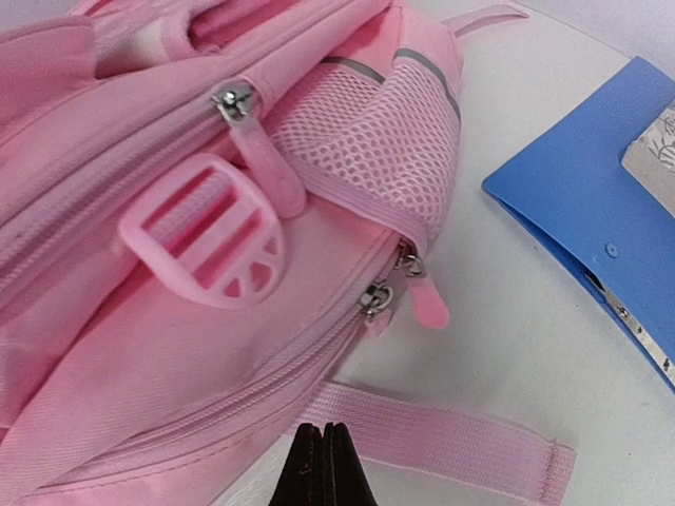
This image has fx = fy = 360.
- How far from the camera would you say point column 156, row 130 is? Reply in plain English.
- The distance from the camera to point column 156, row 130 comes out to 8.1 cm.
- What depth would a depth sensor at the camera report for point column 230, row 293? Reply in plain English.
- The depth of point column 230, row 293 is 8.5 cm.
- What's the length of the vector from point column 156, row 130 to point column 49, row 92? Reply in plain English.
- The straight-line distance between point column 156, row 130 and point column 49, row 92 is 4.2 cm.
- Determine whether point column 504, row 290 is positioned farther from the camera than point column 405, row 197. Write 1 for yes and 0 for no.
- 1
